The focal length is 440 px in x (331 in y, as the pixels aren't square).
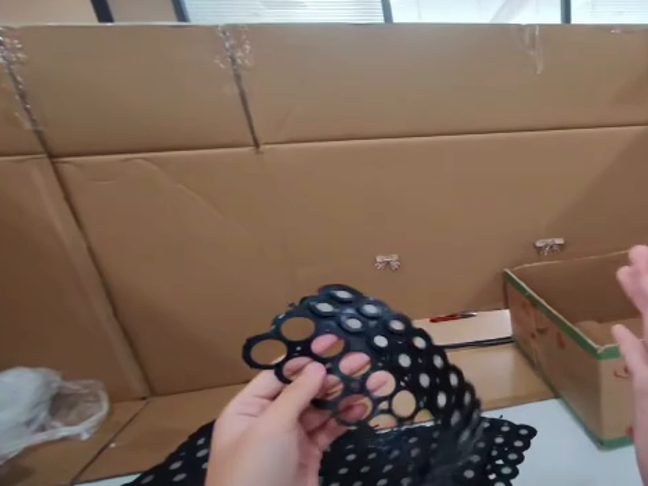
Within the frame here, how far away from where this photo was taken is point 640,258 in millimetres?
195

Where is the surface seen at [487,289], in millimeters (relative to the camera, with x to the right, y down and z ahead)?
(249, 99, 646)

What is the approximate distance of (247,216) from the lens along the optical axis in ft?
2.111

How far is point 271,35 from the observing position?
1.838 feet

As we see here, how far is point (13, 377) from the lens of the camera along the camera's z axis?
0.686 meters

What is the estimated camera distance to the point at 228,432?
0.823 ft

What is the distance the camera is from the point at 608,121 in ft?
1.789

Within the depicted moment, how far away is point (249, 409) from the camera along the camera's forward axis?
260mm

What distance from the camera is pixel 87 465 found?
61.3cm

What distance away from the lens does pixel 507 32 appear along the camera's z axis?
20.85 inches
